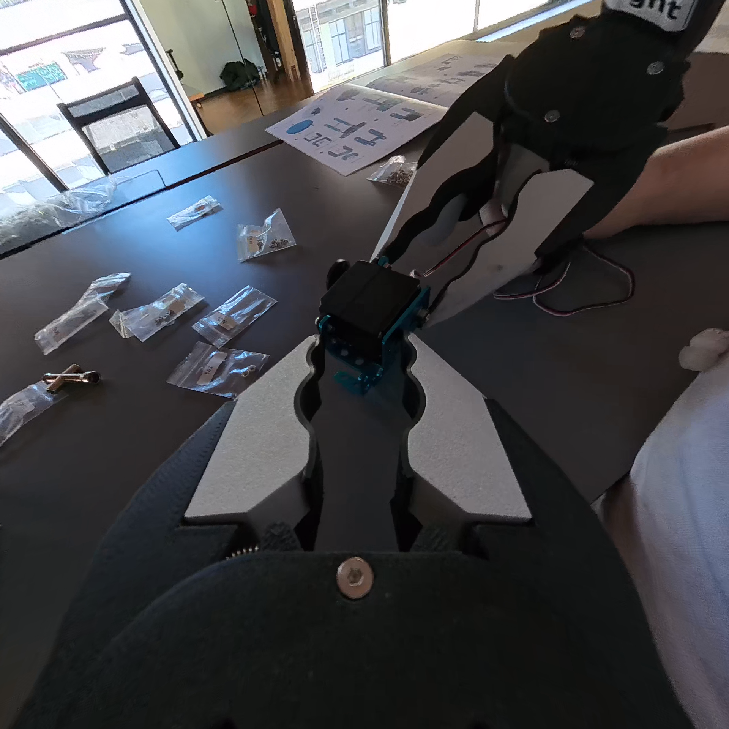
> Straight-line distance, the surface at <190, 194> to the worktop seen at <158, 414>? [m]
Best guess: 0.359 m.
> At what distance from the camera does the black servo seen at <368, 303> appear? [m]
It's 0.148 m away.
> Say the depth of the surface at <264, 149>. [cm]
The depth is 49.3 cm.
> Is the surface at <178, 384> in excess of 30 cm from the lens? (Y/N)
N
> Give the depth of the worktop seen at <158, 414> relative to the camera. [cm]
The depth is 20.9 cm.
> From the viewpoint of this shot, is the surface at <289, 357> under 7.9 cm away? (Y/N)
N
